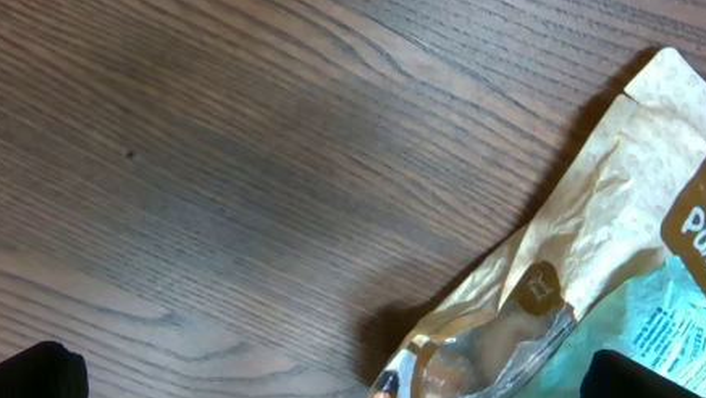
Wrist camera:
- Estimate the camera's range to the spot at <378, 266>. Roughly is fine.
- 25cm.
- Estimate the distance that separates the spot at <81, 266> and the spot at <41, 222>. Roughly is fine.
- 3cm.
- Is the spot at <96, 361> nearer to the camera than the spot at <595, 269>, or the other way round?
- The spot at <595, 269>.
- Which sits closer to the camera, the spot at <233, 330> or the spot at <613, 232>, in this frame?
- The spot at <613, 232>.
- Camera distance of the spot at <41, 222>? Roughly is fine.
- 24cm.
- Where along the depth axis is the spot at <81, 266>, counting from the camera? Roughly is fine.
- 24cm.
